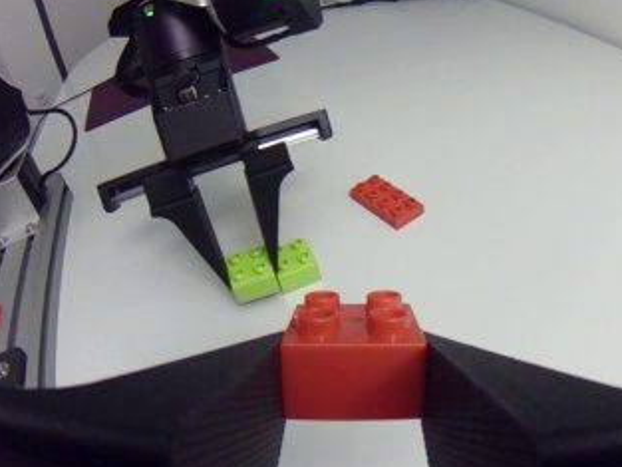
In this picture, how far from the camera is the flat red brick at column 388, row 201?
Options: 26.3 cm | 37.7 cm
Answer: 37.7 cm
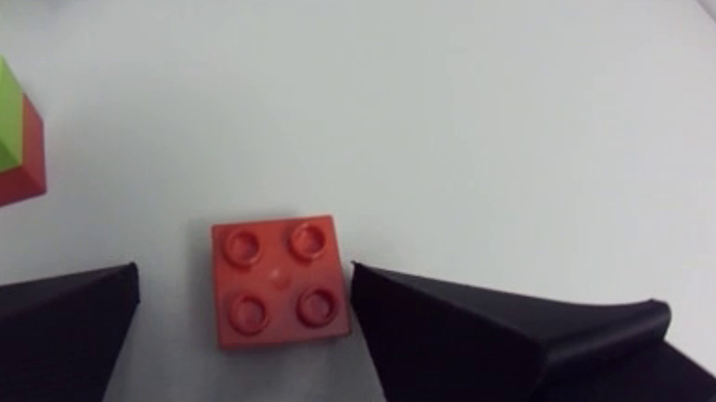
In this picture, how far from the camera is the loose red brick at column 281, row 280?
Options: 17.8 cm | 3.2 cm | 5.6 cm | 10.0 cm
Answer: 10.0 cm
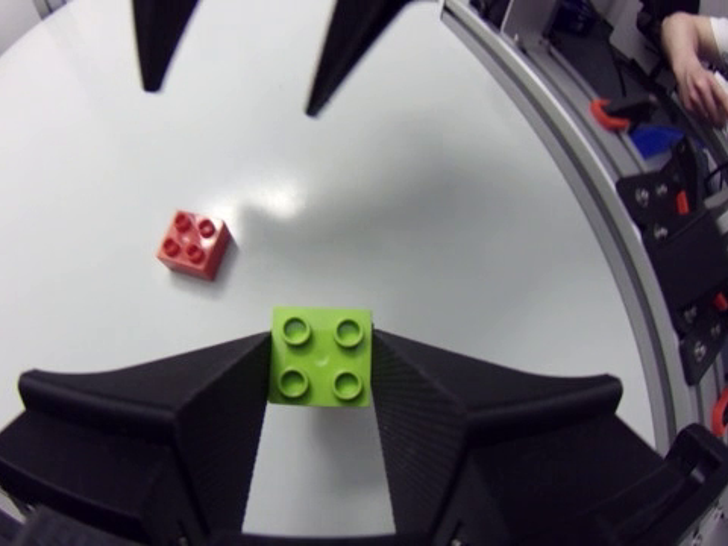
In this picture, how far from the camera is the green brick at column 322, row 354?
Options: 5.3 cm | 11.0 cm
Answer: 11.0 cm
